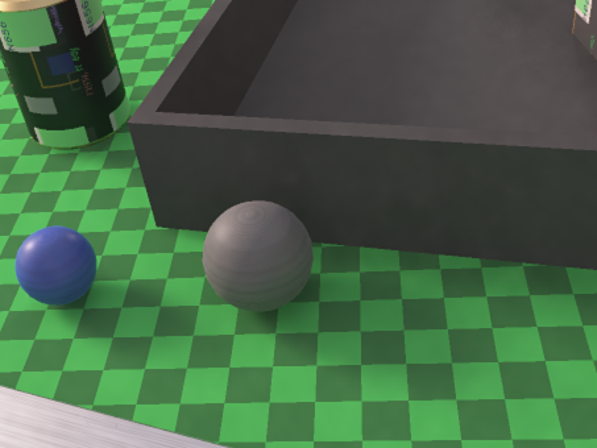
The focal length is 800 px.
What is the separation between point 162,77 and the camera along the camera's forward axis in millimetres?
466

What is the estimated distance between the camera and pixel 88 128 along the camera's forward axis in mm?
543

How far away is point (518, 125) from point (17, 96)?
13.11 inches

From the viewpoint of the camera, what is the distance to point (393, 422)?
0.358m

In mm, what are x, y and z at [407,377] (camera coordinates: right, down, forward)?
(51, 72, 376)

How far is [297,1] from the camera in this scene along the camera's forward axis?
2.266 ft

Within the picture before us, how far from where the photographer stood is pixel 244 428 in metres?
0.363

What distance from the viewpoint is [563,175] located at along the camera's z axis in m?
0.385

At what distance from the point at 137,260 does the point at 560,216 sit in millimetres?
232

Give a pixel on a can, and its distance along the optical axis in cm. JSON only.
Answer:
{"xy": [57, 52], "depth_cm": 50.4}

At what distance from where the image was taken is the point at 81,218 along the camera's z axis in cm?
49.4

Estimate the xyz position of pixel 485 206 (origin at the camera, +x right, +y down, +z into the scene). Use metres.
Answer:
(0.095, -0.009, 0.409)

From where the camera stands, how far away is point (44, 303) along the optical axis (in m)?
0.424

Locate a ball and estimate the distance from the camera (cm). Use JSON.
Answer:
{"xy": [56, 265], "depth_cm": 40.8}
